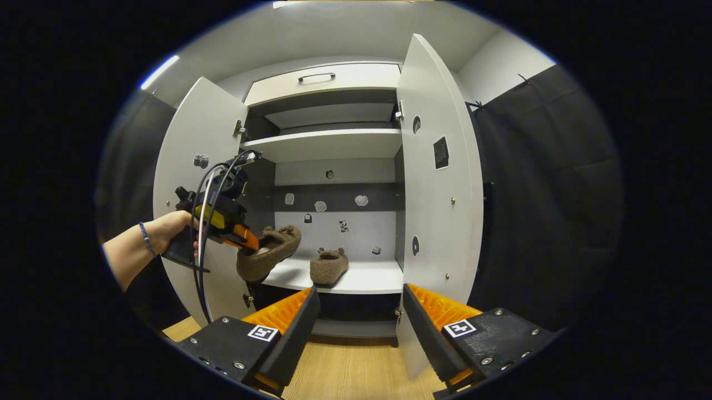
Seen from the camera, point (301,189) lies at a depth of 69.2 centimeters.
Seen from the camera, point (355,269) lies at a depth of 55.7 centimeters.
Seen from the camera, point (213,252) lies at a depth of 31.1 centimeters.
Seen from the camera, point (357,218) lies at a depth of 68.7 centimeters.
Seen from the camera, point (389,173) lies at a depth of 68.1 centimeters.
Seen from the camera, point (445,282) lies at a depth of 17.3 centimeters.
